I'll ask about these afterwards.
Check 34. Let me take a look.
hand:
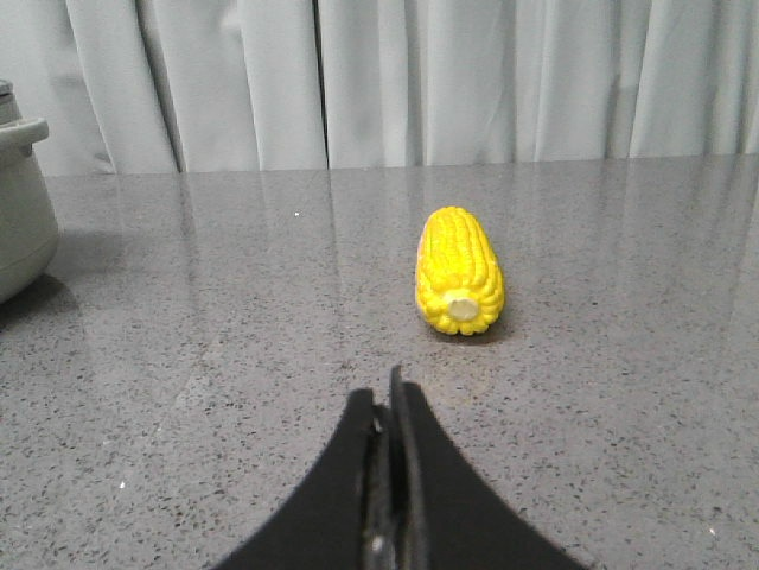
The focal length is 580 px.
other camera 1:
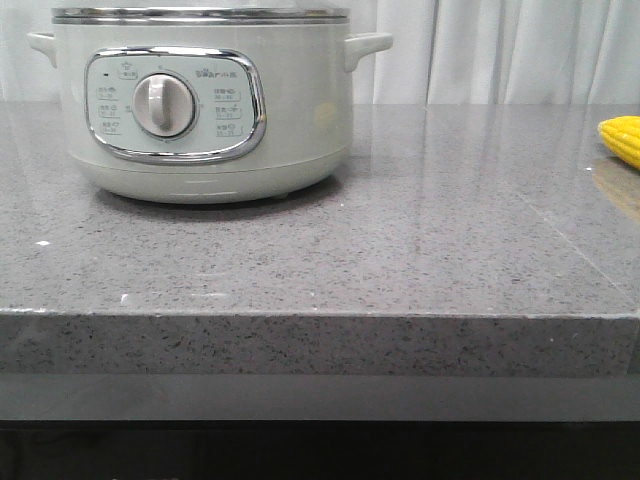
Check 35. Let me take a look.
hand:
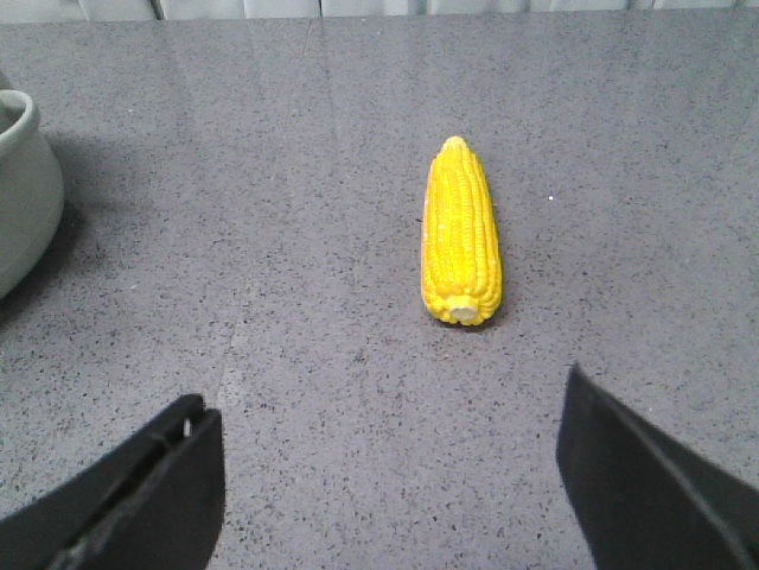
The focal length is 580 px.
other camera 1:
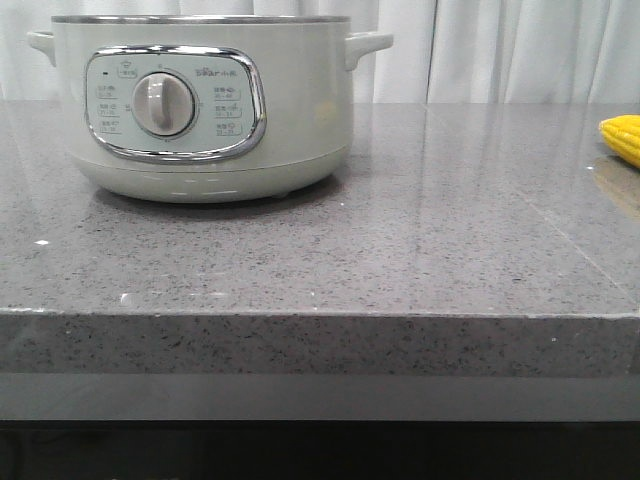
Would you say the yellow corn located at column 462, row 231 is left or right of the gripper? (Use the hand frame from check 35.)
Right.
